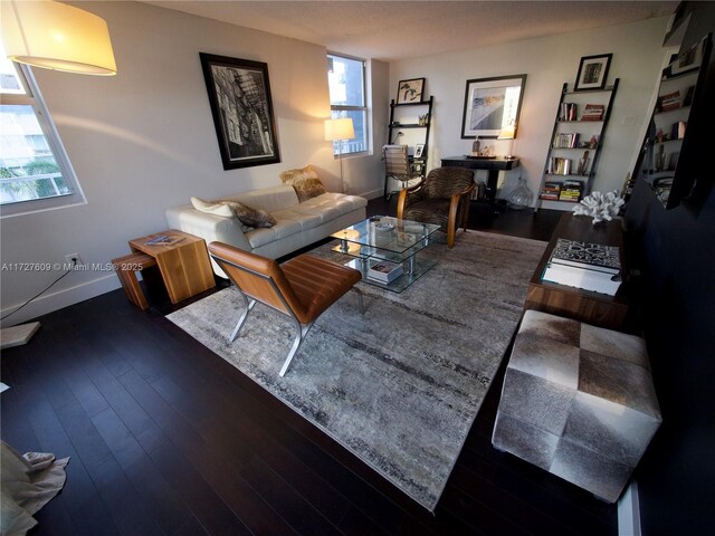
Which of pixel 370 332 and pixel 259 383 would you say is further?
pixel 370 332

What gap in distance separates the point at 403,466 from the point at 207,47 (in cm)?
393

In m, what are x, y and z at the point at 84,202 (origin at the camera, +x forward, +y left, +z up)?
(2.50, 2.33, 0.56)

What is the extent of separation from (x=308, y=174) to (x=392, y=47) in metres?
2.28

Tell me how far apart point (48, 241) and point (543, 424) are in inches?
139

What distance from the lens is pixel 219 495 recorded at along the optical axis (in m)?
1.19

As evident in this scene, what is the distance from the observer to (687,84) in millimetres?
1214

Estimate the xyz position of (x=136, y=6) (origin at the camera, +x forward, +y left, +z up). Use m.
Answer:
(2.47, 1.86, 2.21)

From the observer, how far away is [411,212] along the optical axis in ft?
11.2

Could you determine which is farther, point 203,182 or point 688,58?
point 203,182

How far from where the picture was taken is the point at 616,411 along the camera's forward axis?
958 millimetres

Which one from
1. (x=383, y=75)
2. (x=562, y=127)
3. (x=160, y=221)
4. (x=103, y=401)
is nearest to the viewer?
(x=103, y=401)

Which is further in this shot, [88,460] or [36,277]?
[36,277]

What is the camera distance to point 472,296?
7.87ft

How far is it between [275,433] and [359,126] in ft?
17.0

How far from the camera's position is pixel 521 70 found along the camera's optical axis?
430 centimetres

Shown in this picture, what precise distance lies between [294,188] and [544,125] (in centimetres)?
380

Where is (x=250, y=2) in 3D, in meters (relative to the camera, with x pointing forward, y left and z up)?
(2.59, 0.94, 2.35)

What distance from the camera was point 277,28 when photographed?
3303 millimetres

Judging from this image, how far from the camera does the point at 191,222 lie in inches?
106

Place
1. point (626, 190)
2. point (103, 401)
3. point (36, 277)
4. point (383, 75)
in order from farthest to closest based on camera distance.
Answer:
point (383, 75)
point (626, 190)
point (36, 277)
point (103, 401)

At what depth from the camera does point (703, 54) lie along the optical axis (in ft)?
3.59

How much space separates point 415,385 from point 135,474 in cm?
135
